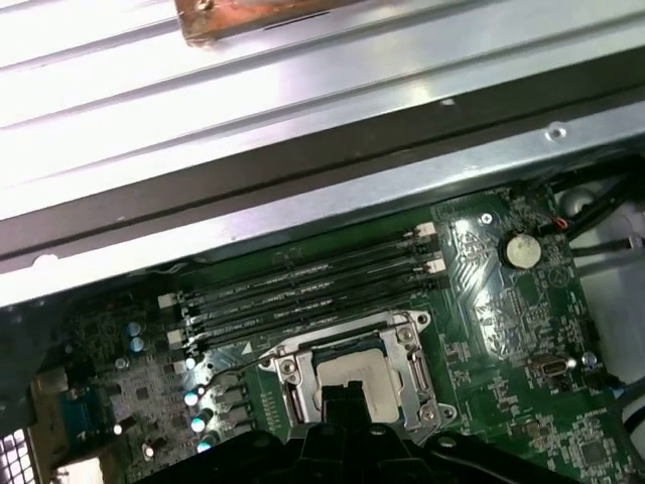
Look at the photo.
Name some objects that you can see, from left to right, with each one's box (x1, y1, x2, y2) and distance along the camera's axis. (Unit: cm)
- green motherboard: [66, 188, 631, 484], 23.1 cm
- black cable: [524, 158, 585, 200], 22.8 cm
- black cable: [549, 154, 645, 194], 25.1 cm
- black cable: [565, 175, 643, 240], 24.3 cm
- black cable: [571, 239, 632, 257], 24.9 cm
- black cable: [609, 407, 645, 475], 22.1 cm

